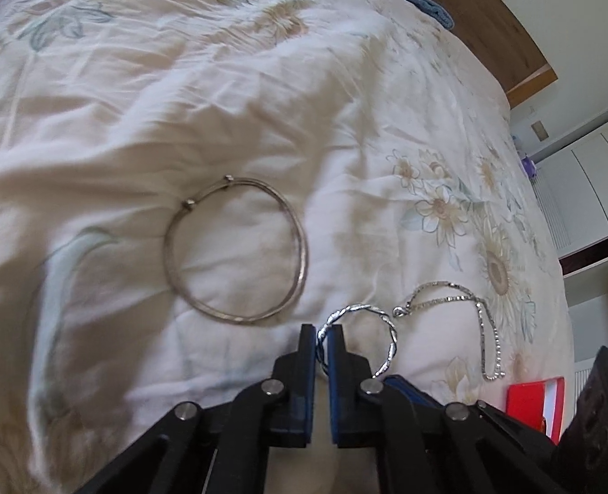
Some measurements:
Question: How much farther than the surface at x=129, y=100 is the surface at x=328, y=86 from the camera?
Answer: The surface at x=328, y=86 sits 2.7 in further back.

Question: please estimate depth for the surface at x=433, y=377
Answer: Around 6.2 in.

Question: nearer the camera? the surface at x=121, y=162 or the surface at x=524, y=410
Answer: The surface at x=121, y=162, I think.

